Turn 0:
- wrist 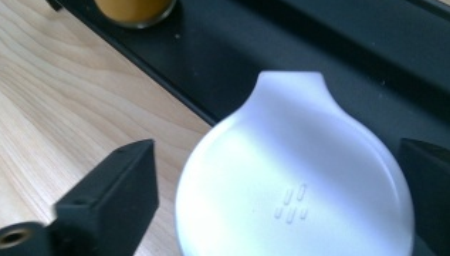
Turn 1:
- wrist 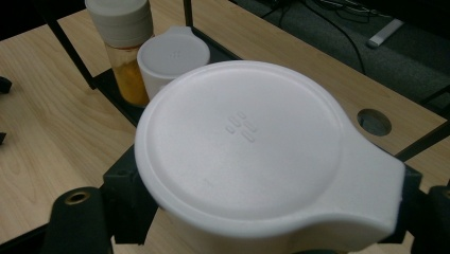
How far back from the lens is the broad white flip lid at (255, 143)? Estimated at 0.058 meters.
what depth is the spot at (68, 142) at Looks like 0.299 meters.
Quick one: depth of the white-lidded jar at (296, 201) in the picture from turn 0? Somewhere near 0.074 meters.
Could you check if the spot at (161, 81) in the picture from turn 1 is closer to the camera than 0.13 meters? no
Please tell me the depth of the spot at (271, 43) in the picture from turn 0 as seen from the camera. 0.243 meters or so.
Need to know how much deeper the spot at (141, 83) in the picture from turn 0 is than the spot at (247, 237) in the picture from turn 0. By about 0.185 meters.
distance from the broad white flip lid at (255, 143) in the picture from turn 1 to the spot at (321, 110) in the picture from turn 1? Straight line: 0.022 meters.
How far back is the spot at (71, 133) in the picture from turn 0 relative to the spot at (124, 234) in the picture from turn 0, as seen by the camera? 0.167 meters farther.
